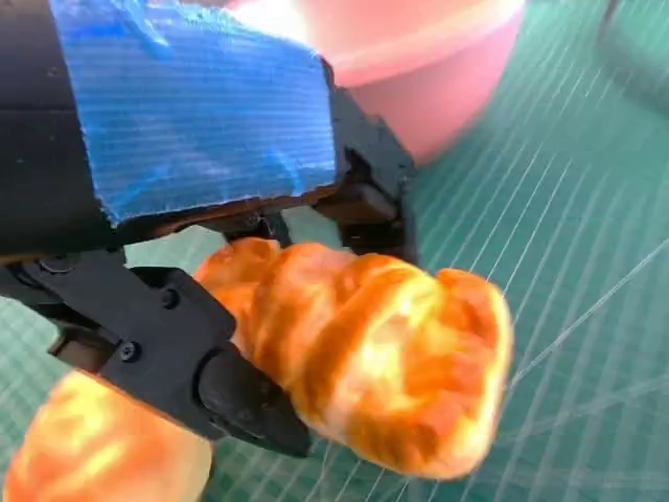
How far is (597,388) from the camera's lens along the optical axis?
158 mm

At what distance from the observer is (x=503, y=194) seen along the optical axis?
0.793 ft

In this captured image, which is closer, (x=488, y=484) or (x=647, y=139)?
(x=488, y=484)

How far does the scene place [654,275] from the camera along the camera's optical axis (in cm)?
18.3

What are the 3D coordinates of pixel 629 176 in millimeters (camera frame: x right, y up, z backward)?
(165, 43, -226)

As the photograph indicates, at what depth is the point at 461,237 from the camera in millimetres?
227

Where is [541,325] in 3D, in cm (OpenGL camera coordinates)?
(9.3, -3.2, -18.1)

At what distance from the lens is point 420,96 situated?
190 mm

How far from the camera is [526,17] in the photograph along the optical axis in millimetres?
392

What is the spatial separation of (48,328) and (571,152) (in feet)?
1.145

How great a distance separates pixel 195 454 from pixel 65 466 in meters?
0.044

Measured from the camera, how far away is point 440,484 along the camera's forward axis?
149mm

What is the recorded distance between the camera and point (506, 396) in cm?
16.4

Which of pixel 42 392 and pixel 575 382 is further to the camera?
pixel 42 392

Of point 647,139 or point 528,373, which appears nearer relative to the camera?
point 528,373

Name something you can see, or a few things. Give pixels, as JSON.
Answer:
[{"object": "bread", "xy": [387, 361]}]

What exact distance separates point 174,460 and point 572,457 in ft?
0.474

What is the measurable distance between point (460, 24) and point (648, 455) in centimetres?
18.2
